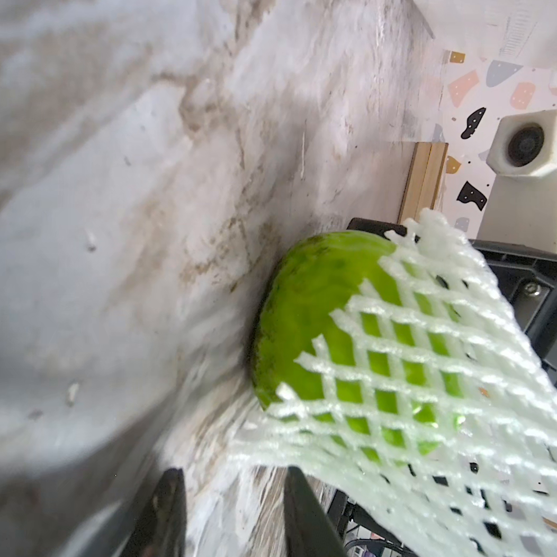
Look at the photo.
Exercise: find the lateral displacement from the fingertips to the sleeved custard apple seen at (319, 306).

That's 23 millimetres right.

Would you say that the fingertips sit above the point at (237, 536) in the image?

Yes.

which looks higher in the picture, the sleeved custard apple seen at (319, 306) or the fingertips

In the picture, the sleeved custard apple seen at (319, 306) appears higher than the fingertips.

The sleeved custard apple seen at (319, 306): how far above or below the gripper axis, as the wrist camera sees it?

37 millimetres up.

